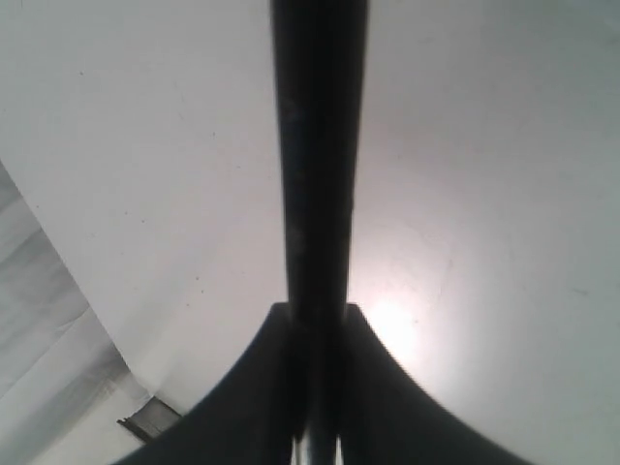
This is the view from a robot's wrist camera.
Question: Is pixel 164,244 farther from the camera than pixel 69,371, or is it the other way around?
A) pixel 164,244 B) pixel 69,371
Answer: B

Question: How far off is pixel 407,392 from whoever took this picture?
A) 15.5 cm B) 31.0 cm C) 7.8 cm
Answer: C

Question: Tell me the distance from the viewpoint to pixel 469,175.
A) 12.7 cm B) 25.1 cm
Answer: A

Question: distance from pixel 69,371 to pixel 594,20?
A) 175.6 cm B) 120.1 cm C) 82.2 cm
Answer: C

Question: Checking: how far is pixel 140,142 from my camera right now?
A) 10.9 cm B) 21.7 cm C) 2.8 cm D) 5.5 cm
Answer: B

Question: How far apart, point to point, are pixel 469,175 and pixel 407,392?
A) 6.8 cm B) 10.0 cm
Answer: A

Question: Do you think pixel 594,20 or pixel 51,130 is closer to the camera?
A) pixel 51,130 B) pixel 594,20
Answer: B

